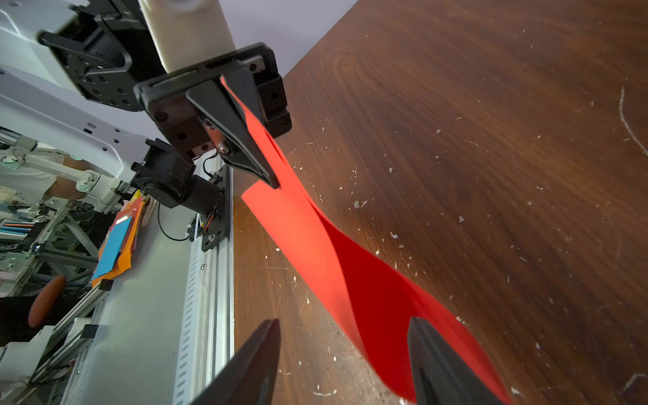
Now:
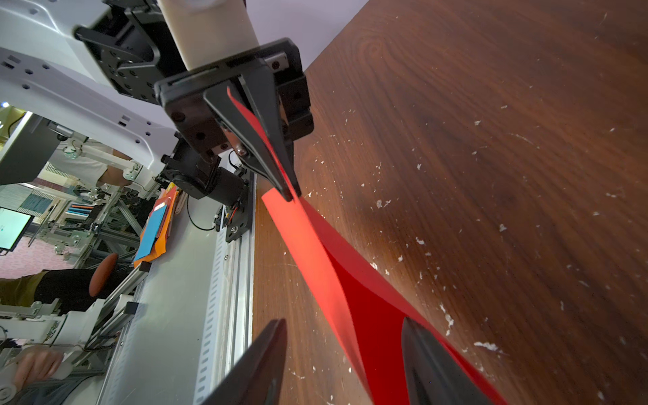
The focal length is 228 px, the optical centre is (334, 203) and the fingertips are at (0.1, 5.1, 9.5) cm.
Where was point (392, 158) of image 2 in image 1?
[367, 163]
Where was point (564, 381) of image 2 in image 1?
[511, 339]
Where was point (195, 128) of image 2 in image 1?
[177, 128]
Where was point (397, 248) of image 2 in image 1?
[374, 243]
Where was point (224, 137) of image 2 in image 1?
[207, 136]
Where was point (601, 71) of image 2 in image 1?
[530, 90]
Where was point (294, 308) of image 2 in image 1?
[278, 309]
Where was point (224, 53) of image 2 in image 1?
[203, 56]
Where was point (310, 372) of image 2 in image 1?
[296, 367]
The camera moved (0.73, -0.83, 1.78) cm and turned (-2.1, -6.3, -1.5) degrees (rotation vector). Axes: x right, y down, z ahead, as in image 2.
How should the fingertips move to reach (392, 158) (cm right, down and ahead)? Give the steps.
In image 1: (367, 163)
Lens distortion: small
Corrected for the turn = (367, 163) rotated by (2.1, 6.3, 1.5) degrees = (395, 155)
Parallax in x = 395 - 392 = 3 px, too small to triangulate
Depth by eye ≈ 27.1 cm
Right of the camera ≈ 6.9 cm
Down from the camera ≈ -5.0 cm
Offset = (right, down, depth) - fingertips = (6.9, -5.0, 27.1) - (0.1, 5.1, 9.5) = (6.8, -10.1, 17.6) cm
Would closing now pinch that exact spot? no
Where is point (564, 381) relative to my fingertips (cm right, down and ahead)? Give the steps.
In image 1: (511, 339)
Lens distortion: small
Corrected for the turn = (511, 339) rotated by (2.1, 6.3, 1.5) degrees = (546, 346)
Parallax in y = 346 - 381 = -35 px
Pixels from centre = 346 - 203 = 143 px
Depth = (focal length × move down - pixels from centre × move ahead) / parallax = (228 × (-0.83) - 143 × 1.78) / (-35) = (-189.24 - 254.54) / (-35) = -443.78 / (-35) = 12.7 cm
Right of the camera ≈ 12.9 cm
Down from the camera ≈ 9.3 cm
Offset = (right, down, depth) - fingertips = (12.9, 9.3, 12.7) - (0.1, 5.1, 9.5) = (12.8, 4.2, 3.2) cm
Would closing now pinch that exact spot? no
